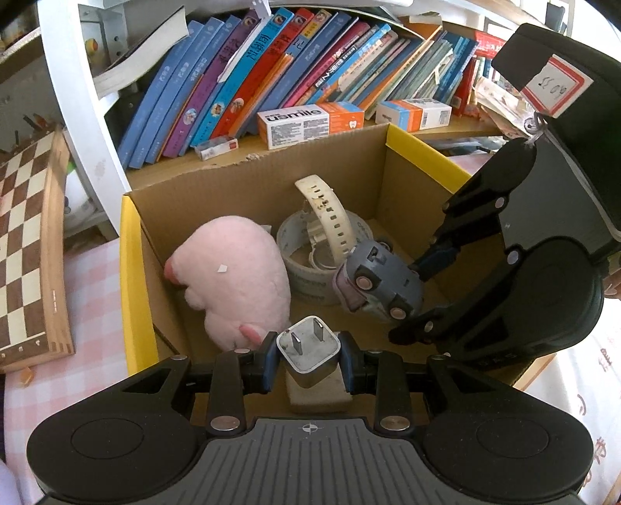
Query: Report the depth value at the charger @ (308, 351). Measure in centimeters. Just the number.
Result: 13.2
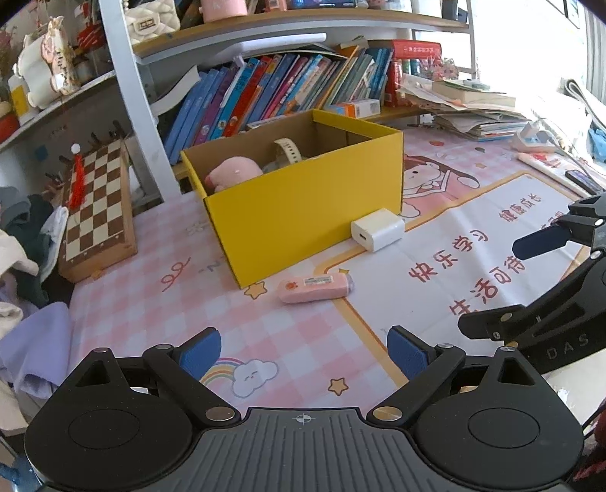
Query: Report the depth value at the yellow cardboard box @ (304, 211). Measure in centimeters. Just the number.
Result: 29.7
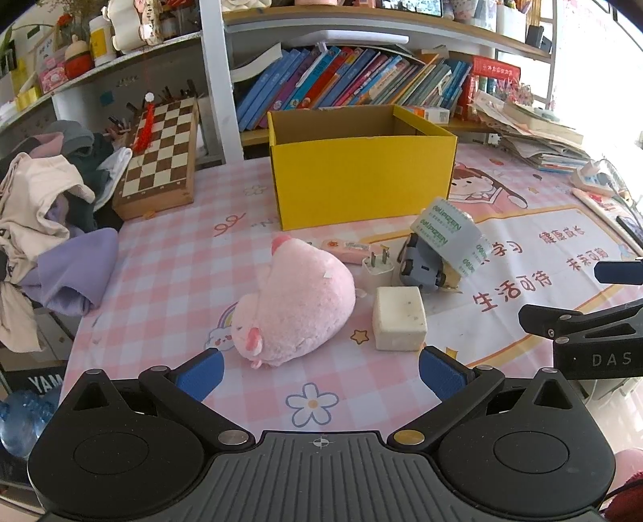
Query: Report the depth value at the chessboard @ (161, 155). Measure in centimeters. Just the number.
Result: 45.1
